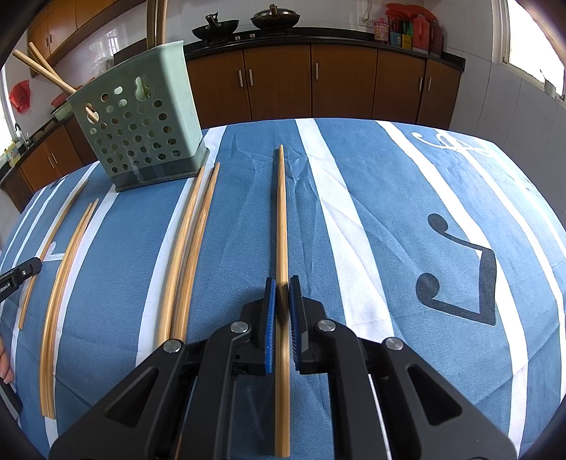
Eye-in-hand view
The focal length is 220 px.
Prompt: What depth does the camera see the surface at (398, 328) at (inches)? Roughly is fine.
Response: 4 in

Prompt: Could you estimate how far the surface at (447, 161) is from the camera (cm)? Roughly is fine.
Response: 23 cm

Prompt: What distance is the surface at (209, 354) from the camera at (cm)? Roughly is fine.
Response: 6 cm

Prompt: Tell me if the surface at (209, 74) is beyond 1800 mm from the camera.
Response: No

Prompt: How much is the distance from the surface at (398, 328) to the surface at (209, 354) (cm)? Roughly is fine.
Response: 11 cm

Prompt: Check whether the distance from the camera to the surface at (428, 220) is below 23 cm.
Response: Yes

